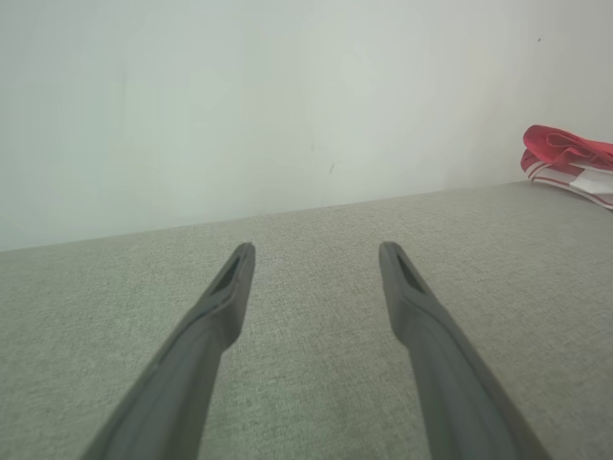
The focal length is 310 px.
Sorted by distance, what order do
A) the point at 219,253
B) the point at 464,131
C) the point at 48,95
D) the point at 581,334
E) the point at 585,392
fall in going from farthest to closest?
1. the point at 464,131
2. the point at 48,95
3. the point at 219,253
4. the point at 581,334
5. the point at 585,392

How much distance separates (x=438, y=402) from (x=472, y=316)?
13.3cm

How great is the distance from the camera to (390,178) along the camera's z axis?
559mm

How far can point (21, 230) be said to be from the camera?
15.76 inches

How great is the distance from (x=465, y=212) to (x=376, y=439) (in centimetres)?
26.0

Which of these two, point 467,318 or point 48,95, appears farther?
point 48,95

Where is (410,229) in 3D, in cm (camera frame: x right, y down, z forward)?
(9.4, 0.0, 27.8)

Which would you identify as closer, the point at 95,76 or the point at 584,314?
the point at 584,314

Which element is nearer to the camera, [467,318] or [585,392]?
[585,392]

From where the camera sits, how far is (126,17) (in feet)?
1.169

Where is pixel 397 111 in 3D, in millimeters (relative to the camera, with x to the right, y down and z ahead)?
(150, -194, 512)

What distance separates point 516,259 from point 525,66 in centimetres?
51.4

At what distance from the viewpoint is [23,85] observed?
1.147 feet

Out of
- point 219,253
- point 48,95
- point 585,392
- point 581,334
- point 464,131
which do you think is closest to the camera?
point 585,392

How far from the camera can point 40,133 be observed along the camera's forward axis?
372 mm

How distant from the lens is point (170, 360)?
0.063 m

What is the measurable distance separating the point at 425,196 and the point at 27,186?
1.624ft

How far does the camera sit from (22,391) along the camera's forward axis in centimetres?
13.8

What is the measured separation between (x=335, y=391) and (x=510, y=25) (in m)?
0.648

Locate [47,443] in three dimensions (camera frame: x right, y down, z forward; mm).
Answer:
(-105, 86, 118)

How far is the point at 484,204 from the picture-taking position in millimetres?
336

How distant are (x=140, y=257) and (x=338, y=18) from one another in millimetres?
400

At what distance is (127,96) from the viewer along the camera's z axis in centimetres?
38.7
